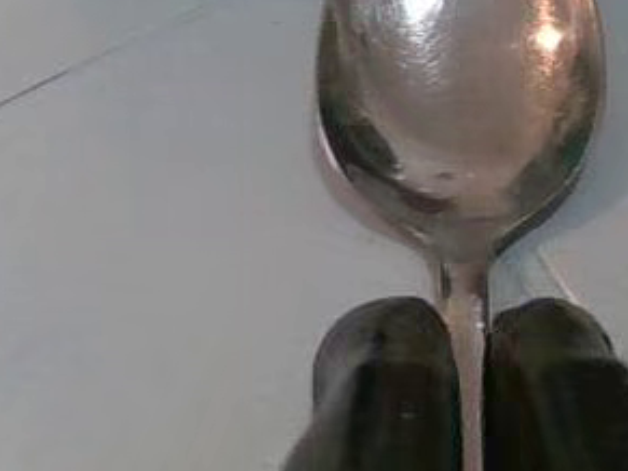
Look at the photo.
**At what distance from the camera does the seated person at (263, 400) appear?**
not in view

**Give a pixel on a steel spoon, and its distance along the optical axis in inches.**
(456, 18), 4.9 in

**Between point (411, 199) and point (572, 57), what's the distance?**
~1.3 in

